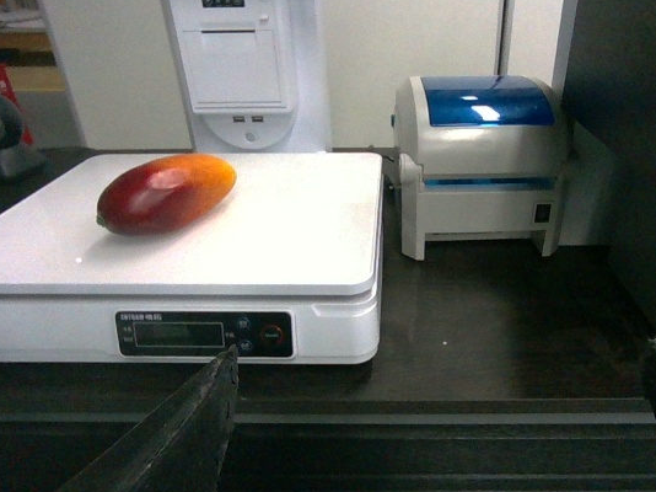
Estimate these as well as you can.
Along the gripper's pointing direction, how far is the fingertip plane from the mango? 283 millimeters
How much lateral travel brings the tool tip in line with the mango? Left by 190 millimeters
